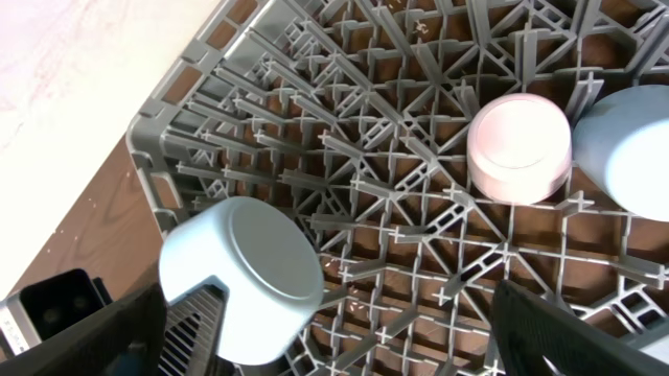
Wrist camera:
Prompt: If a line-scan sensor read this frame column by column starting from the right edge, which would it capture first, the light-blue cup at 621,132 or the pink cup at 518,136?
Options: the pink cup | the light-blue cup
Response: the light-blue cup

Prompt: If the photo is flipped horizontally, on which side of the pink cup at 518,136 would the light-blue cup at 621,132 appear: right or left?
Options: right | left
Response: left

